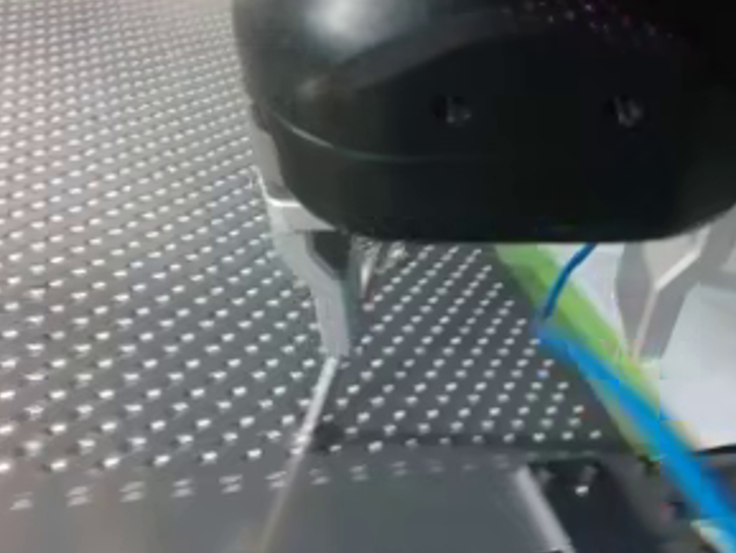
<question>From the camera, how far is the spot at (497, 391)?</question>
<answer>about 44.4cm</answer>
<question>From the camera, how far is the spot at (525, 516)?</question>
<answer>about 37.0cm</answer>
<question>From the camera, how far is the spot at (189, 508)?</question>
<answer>about 32.4cm</answer>
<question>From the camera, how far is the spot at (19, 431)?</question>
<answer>about 33.3cm</answer>
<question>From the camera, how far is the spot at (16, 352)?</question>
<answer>about 36.9cm</answer>
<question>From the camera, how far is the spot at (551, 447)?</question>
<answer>about 41.7cm</answer>
